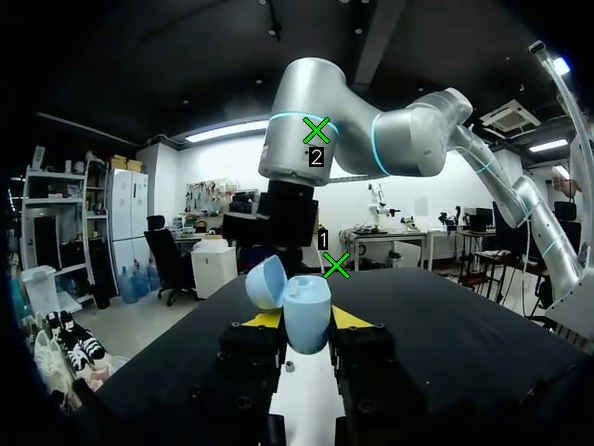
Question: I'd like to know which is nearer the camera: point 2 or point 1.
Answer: Should be point 2.

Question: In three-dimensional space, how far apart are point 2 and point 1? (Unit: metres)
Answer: They're about 3.05 metres apart.

